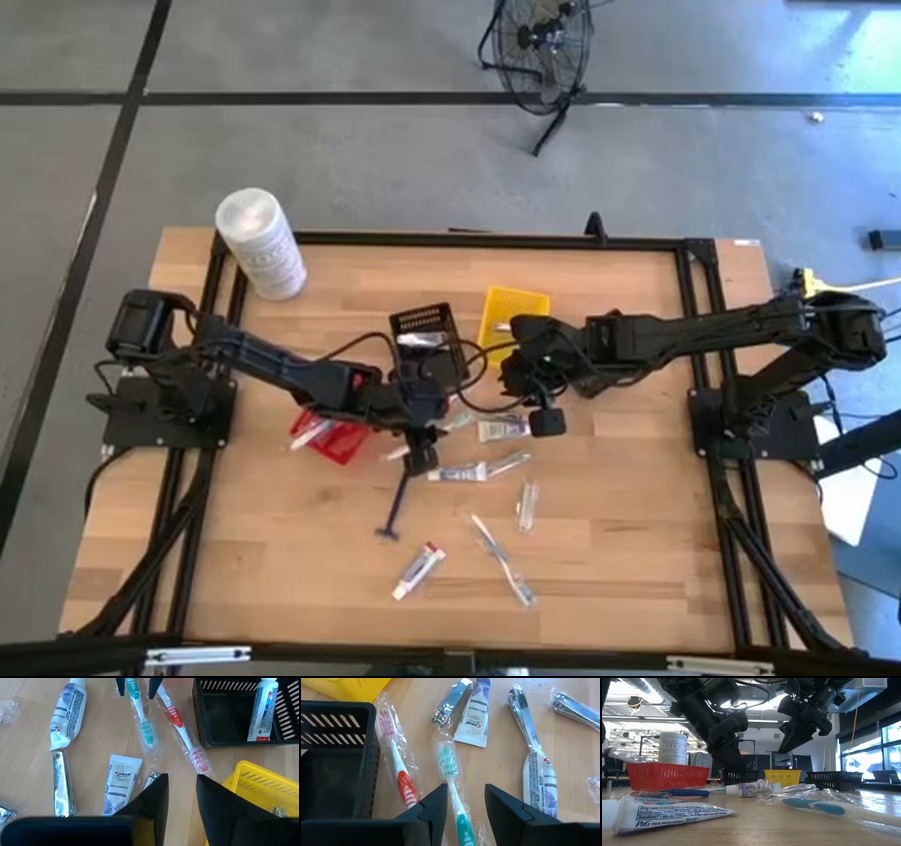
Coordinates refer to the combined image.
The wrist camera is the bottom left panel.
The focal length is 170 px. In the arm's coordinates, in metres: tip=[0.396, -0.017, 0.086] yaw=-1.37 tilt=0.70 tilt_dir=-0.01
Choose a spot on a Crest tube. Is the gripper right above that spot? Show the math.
Crest tube: pixel (121, 776)
Going straight down, the gripper lands at: (162, 794)
Gap right in the picture ≈ -0.048 m
Gap up in the picture ≈ 0.017 m
Picture right, in the arm's axes = (cos(yaw), sin(yaw)) = (cos(-1.37), sin(-1.37)) = (0.199, -0.980)
Picture up, in the arm's axes = (-sin(yaw), cos(yaw)) = (0.980, 0.199)
Move = gap right · picture right + gap up · picture up = -0.048 · (0.199, -0.980) + 0.017 · (0.980, 0.199) = (0.007, 0.050) m
New position = tip + move = (0.396, -0.017) + (0.007, 0.050) = (0.403, 0.033) m
Length of the move = √(0.007² + 0.050²) = 0.050 m
Lined up (within 0.02 m)? 0.050 ≥ 0.02, so no
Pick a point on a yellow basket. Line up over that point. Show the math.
Yellow basket: pixel (264, 798)
Going straight down, the gripper lands at: (162, 794)
Gap right in the picture ≈ 0.129 m
Gap up in the picture ≈ -0.005 m
Picture right, in the arm's axes = (cos(yaw), sin(yaw)) = (cos(-1.37), sin(-1.37)) = (0.199, -0.980)
Picture up, in the arm's axes = (-sin(yaw), cos(yaw)) = (0.980, 0.199)
Move = gap right · picture right + gap up · picture up = 0.129 · (0.199, -0.980) + (-0.005) · (0.980, 0.199) = (0.021, -0.127) m
New position = tip + move = (0.396, -0.017) + (0.021, -0.127) = (0.417, -0.144) m
Length of the move = √(0.021² + (-0.127)²) = 0.129 m
Already lined up (within 0.02 m)? 0.129 ≥ 0.02, so no
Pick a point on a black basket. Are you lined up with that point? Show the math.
Black basket: pixel (248, 706)
Going straight down, the gripper lands at: (162, 794)
Gap right in the picture ≈ 0.129 m
Gap up in the picture ≈ 0.132 m
Picture right, in the arm's axes = (cos(yaw), sin(yaw)) = (cos(-1.37), sin(-1.37)) = (0.199, -0.980)
Picture up, in the arm's axes = (-sin(yaw), cos(yaw)) = (0.980, 0.199)
Move = gap right · picture right + gap up · picture up = 0.129 · (0.199, -0.980) + 0.132 · (0.980, 0.199) = (0.155, -0.100) m
New position = tip + move = (0.396, -0.017) + (0.155, -0.100) = (0.551, -0.117) m
Length of the move = √(0.155² + (-0.100)²) = 0.184 m
Lined up (within 0.02 m)? 0.184 ≥ 0.02, so no
